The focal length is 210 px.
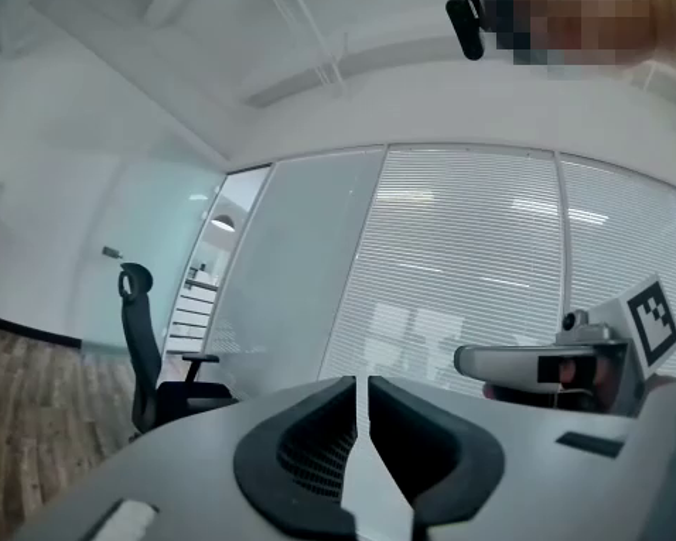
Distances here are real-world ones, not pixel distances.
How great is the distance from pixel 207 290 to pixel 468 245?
3136 mm

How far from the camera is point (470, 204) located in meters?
1.047

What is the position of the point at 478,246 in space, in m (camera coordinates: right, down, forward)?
(0.722, -0.129, 0.964)

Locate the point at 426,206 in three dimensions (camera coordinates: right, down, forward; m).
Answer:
(0.514, -0.379, 1.165)

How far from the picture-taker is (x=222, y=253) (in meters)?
2.677

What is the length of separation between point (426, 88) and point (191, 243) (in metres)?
3.027

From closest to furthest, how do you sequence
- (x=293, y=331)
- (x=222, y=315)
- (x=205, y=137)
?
(x=293, y=331) → (x=222, y=315) → (x=205, y=137)

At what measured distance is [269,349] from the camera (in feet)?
4.488

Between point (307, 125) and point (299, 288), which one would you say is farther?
point (307, 125)

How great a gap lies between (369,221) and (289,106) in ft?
7.526

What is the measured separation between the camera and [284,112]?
2389mm

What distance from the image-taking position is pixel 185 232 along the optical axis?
7.679ft

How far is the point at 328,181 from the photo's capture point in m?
1.598

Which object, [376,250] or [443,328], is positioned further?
[376,250]

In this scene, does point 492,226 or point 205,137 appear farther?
point 205,137

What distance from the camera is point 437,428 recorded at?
58 millimetres

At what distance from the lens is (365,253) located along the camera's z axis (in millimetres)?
1255

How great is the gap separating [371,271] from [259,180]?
1919mm

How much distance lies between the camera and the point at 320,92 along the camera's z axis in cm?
217.7

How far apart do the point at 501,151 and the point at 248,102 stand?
11.195ft

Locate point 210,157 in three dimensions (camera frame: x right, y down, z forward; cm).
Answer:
(-165.8, -144.3, 238.8)

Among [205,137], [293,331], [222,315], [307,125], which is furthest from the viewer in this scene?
[205,137]

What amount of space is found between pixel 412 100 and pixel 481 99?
1.855 feet
